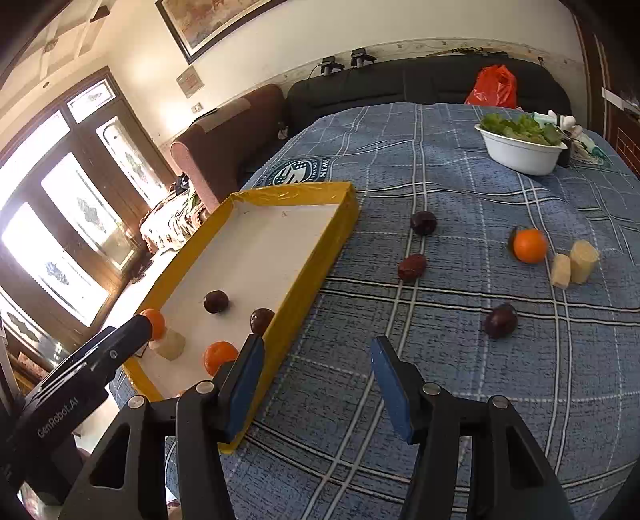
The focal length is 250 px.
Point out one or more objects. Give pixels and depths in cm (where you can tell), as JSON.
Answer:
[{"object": "tray", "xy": [279, 189], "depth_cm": 34.2}, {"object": "red bag", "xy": [494, 85]}]

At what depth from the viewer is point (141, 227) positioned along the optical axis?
2.113 metres

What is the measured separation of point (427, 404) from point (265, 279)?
0.237m

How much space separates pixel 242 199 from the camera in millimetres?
388

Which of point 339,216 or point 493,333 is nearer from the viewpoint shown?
point 493,333

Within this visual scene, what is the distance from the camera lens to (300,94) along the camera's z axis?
1308 millimetres

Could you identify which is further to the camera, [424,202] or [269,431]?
[424,202]

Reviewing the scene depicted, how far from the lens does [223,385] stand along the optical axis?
77 mm

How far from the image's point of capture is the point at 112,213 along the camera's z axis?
2.142m

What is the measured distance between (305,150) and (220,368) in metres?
0.517

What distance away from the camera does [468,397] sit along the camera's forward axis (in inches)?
5.25

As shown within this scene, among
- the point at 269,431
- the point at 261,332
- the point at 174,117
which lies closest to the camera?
the point at 269,431

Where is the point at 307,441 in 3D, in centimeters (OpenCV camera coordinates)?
(-0.7, 12.4, 15.5)

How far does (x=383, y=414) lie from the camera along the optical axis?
0.496 feet

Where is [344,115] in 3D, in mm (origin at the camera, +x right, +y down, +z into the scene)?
(77, -438, 564)

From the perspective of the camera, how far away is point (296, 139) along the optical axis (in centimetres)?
56.3

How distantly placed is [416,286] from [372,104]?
1.425m

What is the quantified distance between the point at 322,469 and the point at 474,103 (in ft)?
4.053
